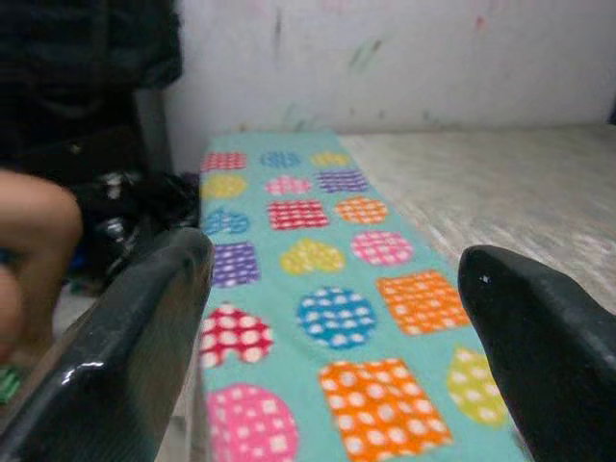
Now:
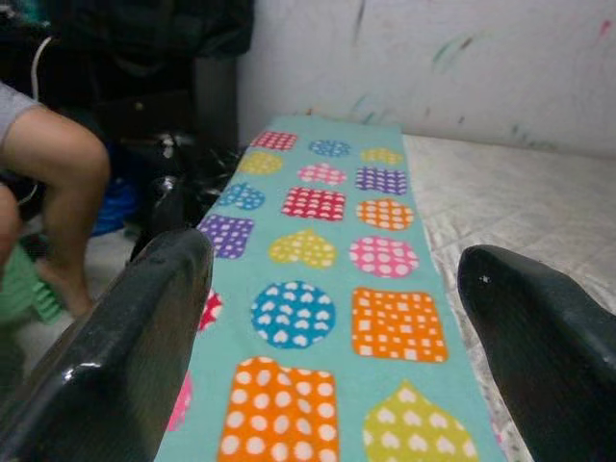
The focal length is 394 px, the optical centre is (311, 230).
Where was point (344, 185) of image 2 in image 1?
[312, 192]
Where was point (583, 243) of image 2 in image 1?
[519, 201]
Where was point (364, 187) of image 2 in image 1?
[330, 190]
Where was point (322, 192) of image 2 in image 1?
[297, 202]
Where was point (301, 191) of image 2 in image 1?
[278, 205]
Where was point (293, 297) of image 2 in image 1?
[328, 303]
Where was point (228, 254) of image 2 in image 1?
[247, 279]
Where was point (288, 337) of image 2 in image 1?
[345, 338]
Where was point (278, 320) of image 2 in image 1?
[328, 325]
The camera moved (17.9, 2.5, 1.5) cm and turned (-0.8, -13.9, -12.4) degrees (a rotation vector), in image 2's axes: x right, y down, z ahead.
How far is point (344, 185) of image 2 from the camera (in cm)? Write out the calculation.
Same point in image 1: (312, 192)
Lens distortion: small
Corrected for the turn = (312, 192) rotated by (0.8, 13.9, 12.4) degrees = (418, 197)
Shift in x = 418 − 344 = 74 px
Pixels from centre = 418 − 311 = 107 px
Depth = (focal length × move right − pixels from centre × move ahead) / shift = (394 × 17.9 − 107 × 1.5) / 74 = (7052.6 − 160.5) / 74 = 6892.1 / 74 = 93.1 cm
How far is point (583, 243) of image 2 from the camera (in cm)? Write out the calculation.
Same point in image 1: (519, 201)
Lens distortion: small
Corrected for the turn = (519, 201) rotated by (0.8, 13.9, 12.4) degrees = (664, 255)
Shift in x = 664 − 583 = 81 px
Pixels from centre = 664 − 311 = 353 px
Depth = (focal length × move right − pixels from centre × move ahead) / shift = (394 × 17.9 − 353 × 1.5) / 81 = (7052.6 − 529.5) / 81 = 6523.1 / 81 = 80.5 cm
